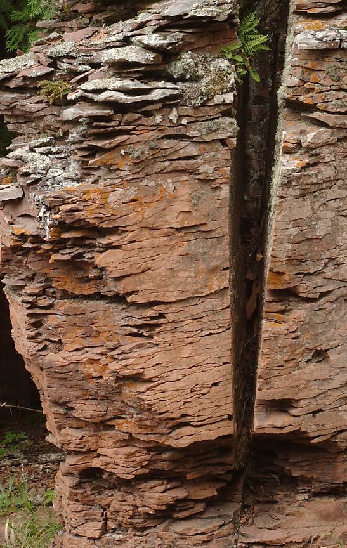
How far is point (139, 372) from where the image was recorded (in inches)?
269

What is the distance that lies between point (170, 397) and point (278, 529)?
1609mm

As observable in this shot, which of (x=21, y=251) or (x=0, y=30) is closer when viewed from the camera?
(x=21, y=251)

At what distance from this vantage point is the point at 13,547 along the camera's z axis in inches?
344

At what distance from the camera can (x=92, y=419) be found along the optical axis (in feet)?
23.6

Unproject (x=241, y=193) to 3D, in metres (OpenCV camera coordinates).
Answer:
(0.61, -0.72, 7.55)

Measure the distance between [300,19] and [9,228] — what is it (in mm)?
2831

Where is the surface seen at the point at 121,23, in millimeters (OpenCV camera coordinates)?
(-410, -1971, 6554)

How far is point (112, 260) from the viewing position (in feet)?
21.7

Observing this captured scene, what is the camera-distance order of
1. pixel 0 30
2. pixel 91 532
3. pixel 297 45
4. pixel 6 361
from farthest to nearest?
pixel 6 361, pixel 0 30, pixel 91 532, pixel 297 45

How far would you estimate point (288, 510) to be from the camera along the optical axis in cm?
745

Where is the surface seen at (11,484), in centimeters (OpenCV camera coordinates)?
(-188, 245, 999)

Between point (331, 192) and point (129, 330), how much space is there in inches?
76.7

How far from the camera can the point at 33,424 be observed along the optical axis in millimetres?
12771

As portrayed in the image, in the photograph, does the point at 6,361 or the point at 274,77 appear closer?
the point at 274,77

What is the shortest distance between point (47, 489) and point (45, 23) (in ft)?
19.2

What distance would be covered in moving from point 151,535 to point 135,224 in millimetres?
2816

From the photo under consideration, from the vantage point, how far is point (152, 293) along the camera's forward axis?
667 cm

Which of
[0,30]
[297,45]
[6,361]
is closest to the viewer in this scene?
[297,45]

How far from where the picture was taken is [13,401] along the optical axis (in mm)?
13181

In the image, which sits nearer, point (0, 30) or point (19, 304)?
point (19, 304)

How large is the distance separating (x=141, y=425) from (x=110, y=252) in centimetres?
152

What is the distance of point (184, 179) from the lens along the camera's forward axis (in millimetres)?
6472
